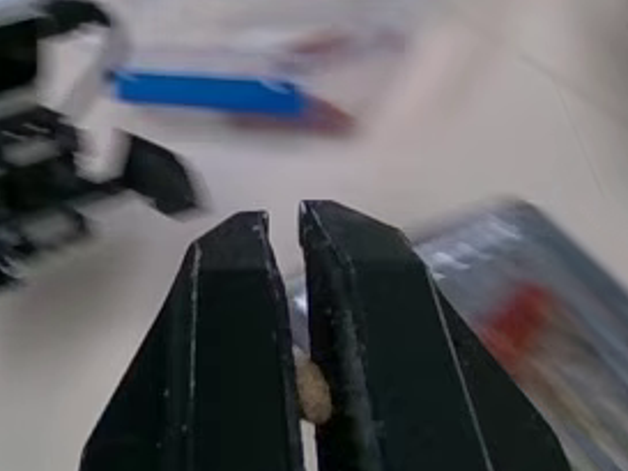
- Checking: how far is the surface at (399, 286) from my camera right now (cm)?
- 7.9 centimetres
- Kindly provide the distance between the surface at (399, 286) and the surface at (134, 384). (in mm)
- 24 millimetres
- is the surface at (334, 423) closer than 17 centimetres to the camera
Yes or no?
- yes
